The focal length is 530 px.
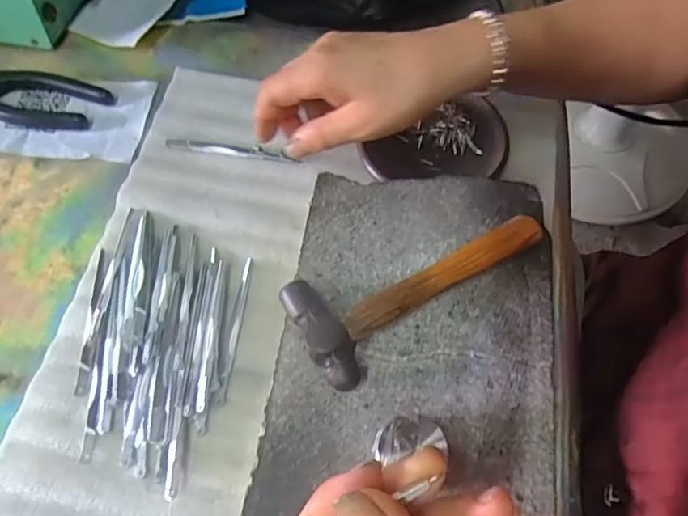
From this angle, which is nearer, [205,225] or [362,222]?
[362,222]

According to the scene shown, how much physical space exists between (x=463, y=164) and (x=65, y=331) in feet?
1.018

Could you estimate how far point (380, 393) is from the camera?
0.927 ft

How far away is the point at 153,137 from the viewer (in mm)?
427

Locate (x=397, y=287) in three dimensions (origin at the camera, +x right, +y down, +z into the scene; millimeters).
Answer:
(30, 16, 293)

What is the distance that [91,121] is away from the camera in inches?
17.48

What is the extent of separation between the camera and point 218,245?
0.383m

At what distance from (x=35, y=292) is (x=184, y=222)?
0.372ft

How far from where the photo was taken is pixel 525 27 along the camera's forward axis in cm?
30.7

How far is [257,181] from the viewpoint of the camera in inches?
16.16

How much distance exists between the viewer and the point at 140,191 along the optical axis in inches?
15.90

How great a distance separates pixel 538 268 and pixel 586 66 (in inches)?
5.04

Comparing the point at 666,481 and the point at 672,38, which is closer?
the point at 666,481

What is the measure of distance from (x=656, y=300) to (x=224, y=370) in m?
0.309

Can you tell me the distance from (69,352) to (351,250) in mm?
196

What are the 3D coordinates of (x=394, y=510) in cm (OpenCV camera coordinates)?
(1.6, 8.0, 16.7)

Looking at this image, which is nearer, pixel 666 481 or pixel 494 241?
pixel 666 481

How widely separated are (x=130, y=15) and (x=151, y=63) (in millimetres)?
71

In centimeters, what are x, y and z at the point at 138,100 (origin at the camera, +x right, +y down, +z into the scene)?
(-17.2, -13.2, 44.6)

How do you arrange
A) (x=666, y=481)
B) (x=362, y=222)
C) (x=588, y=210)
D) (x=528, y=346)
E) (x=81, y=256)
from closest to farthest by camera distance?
(x=666, y=481) < (x=528, y=346) < (x=362, y=222) < (x=81, y=256) < (x=588, y=210)

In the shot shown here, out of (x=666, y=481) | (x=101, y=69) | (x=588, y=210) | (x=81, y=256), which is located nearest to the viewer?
(x=666, y=481)

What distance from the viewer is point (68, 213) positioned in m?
0.402

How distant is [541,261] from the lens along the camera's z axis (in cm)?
32.1
